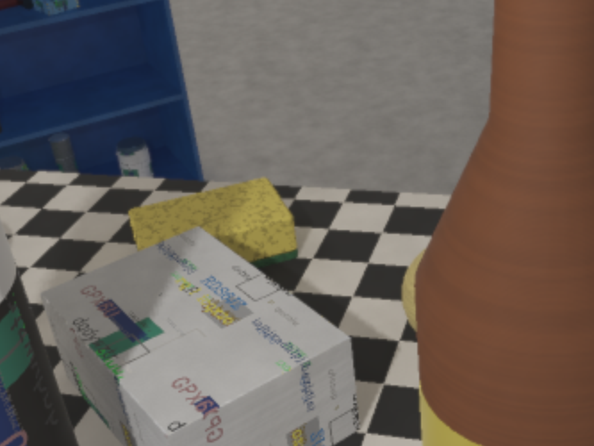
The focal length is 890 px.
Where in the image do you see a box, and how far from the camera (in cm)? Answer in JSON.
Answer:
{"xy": [204, 370], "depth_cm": 43.5}

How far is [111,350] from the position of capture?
458 mm

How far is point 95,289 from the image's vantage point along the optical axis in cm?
50.9

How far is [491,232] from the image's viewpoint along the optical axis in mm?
230

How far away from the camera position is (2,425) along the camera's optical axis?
34.8cm

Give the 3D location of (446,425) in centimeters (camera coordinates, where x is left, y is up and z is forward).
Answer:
(-4.5, -6.0, 26.1)

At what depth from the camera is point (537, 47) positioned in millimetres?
210

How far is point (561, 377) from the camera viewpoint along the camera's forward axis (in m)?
0.23

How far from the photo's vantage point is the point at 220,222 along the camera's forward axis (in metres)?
0.62

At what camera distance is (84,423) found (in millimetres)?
508
